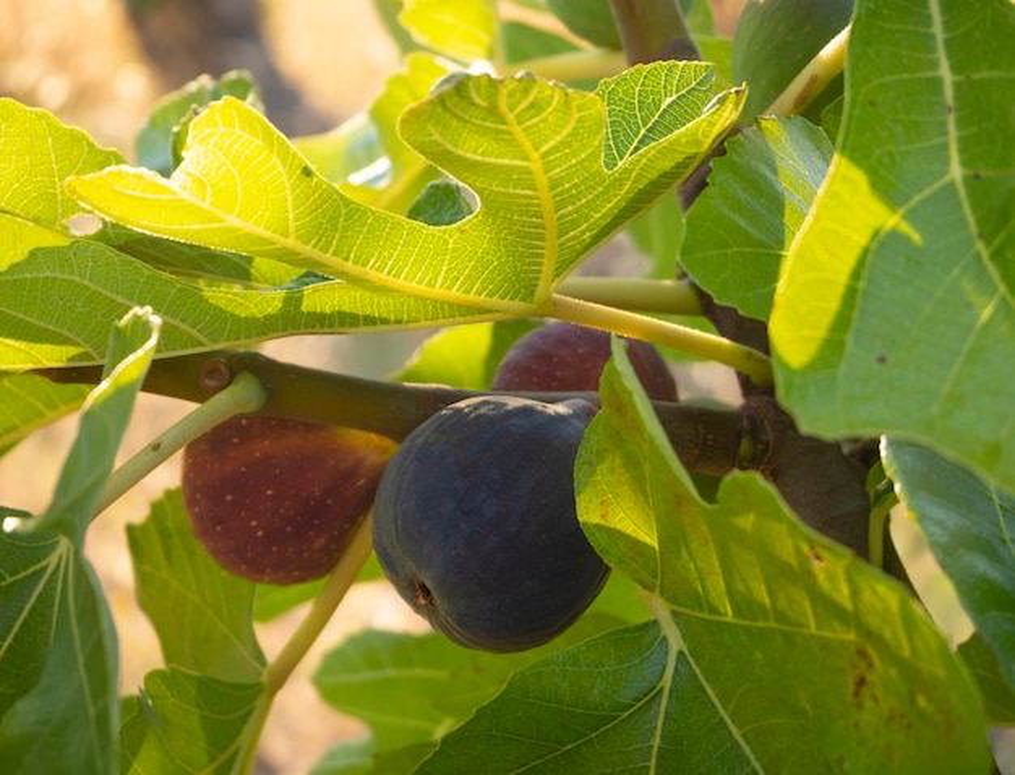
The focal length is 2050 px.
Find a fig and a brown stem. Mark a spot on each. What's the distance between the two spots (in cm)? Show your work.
Fig: pixel (490, 522), depth ≈ 39.4 cm
Brown stem: pixel (398, 399), depth ≈ 42.2 cm
Difference across the image ≈ 3.0 cm
Depth difference = 42.2 − 39.4 = 2.8 cm
Distance = √(difference across the image² + depth difference²) = √(3.0² + 2.8²) = 4.1 cm
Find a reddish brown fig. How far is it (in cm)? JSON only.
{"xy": [279, 493], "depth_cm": 45.2}
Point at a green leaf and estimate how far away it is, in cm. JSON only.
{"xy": [495, 164], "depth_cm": 36.9}
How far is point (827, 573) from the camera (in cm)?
34.2
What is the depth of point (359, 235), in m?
0.387
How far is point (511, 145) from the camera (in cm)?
36.3
